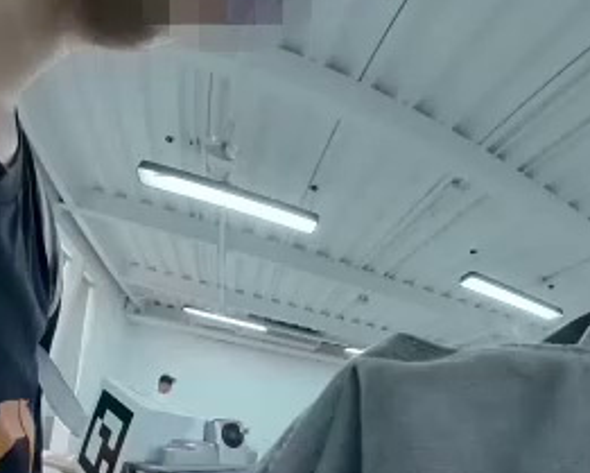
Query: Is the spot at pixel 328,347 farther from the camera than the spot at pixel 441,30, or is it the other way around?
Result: That's the spot at pixel 328,347.
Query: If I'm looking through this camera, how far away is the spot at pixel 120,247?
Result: I'd say 4.18 m.
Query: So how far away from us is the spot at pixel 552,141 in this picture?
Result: Looks like 1.55 m.
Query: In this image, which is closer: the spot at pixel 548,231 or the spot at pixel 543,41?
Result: The spot at pixel 543,41 is closer to the camera.
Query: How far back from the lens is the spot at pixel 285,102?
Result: Estimated at 2.02 m.
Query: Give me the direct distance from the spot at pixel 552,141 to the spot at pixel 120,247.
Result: 4.32 m or so.
